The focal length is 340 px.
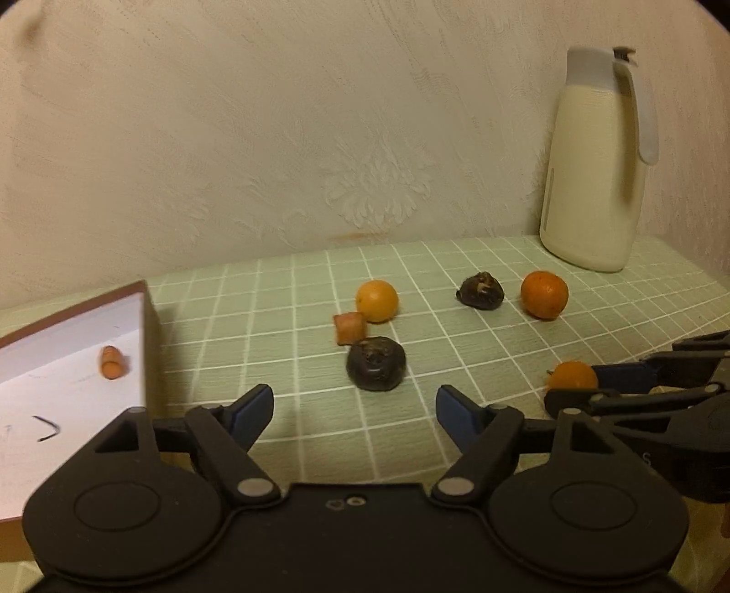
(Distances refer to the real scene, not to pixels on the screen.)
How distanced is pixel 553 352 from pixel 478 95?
0.31 m

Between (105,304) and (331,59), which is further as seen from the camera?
(331,59)

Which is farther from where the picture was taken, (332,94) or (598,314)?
(332,94)

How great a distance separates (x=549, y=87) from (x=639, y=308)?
1.003 feet

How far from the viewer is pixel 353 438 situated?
181 mm

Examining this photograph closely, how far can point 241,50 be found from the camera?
268mm

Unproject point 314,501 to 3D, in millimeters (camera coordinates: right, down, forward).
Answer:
(-9, 37, 58)

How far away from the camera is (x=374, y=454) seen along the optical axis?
0.17 meters

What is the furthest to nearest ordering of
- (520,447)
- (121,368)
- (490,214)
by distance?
(490,214) > (121,368) > (520,447)

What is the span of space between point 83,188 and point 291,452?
40.3 centimetres

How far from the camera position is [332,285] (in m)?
0.32

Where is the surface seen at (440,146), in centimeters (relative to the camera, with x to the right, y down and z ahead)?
(9.8, -19.3, 36.5)

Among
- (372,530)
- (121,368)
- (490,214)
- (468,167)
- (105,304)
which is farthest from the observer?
(490,214)

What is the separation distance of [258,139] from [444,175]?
0.732 feet

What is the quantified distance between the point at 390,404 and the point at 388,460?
0.131 ft

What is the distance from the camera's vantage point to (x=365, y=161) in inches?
14.35

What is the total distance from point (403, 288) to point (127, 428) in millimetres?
264

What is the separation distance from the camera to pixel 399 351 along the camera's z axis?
0.701ft

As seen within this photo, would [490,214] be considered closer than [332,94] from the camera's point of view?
No

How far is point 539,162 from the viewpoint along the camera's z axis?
38.9 centimetres

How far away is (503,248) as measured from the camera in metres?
0.38

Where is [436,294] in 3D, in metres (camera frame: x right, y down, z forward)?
(0.070, -0.012, 0.302)

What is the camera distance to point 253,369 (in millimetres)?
229
